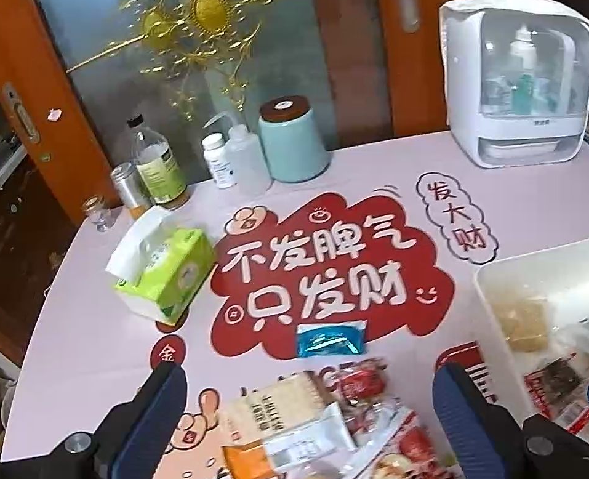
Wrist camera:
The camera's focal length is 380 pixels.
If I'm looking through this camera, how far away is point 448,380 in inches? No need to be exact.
4 in.
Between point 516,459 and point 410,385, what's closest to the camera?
Point 516,459.
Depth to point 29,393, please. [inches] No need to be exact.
18 in.
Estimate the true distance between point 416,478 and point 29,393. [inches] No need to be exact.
22 in.
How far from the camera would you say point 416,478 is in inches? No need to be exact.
10 in.
